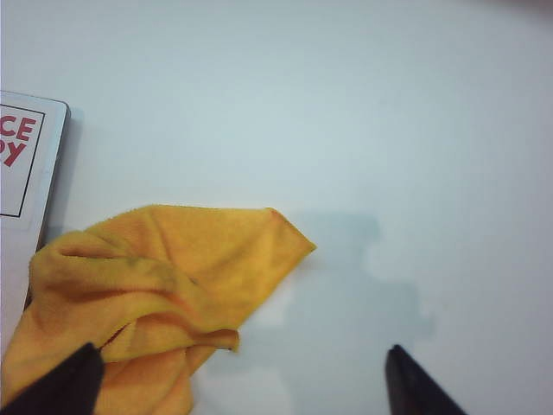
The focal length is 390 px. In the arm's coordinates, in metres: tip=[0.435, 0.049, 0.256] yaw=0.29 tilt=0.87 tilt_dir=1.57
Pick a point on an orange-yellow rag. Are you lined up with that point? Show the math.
Orange-yellow rag: at (158, 284)
Spot straight below the gripper: (179, 329)
Gap right in the picture ~ -0.018 m
Gap up in the picture ~ 0.028 m
Picture right, in the arm's axes = (cos(yaw), sin(yaw)) = (cos(0.29), sin(0.29)) = (0.958, 0.286)
Picture up, in the arm's axes = (-sin(yaw), cos(yaw)) = (-0.286, 0.958)
Move = gap right * picture right + gap up * picture up = -0.018 * (0.958, 0.286) + 0.028 * (-0.286, 0.958) = (-0.025, 0.022) m
Target = tip + move = (0.435, 0.049) + (-0.025, 0.022) = (0.410, 0.071) m
Distance to move = sqrt((-0.025)**2 + 0.022**2) = 0.033 m
Lined up (within 0.02 m)? 0.033 >= 0.02, so no
